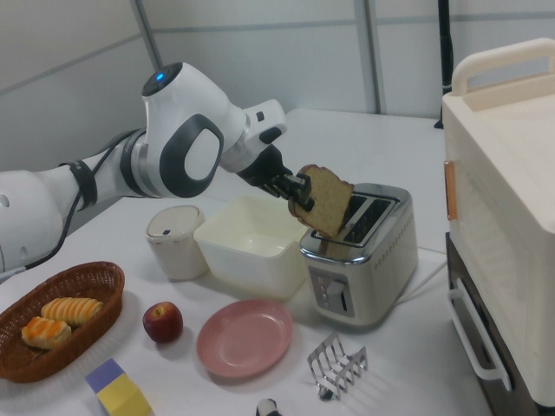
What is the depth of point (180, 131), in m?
0.68
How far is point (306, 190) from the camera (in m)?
0.86
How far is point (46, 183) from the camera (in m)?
0.57
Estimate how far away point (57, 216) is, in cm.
56.4
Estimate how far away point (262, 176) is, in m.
0.82
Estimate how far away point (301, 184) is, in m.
0.84
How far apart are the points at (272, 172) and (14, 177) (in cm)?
38.5
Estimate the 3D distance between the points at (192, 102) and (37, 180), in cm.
22.6
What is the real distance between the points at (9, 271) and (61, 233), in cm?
6.5
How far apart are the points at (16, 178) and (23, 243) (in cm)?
7.2
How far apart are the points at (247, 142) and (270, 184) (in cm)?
13.5
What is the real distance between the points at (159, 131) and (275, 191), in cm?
26.8
